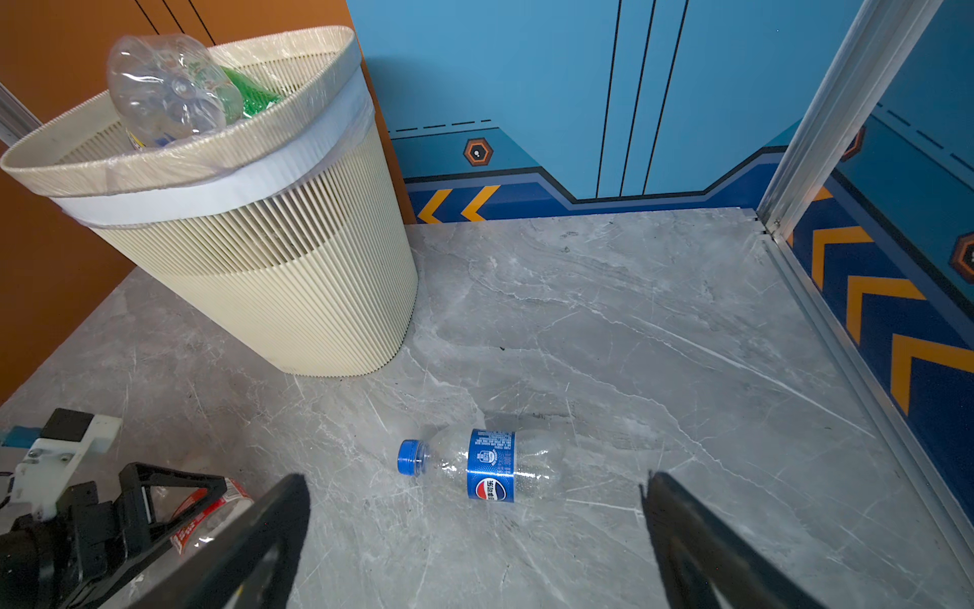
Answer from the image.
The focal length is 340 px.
Guess the length of the blue-labelled bottle at x=505, y=466. [cm] Tell me briefly.

Best guess, 15.2cm.

Which of these is closer to the viewer: the cream slatted bin at x=255, y=214 or the blue-labelled bottle at x=505, y=466? Tell me briefly.

The cream slatted bin, I think.

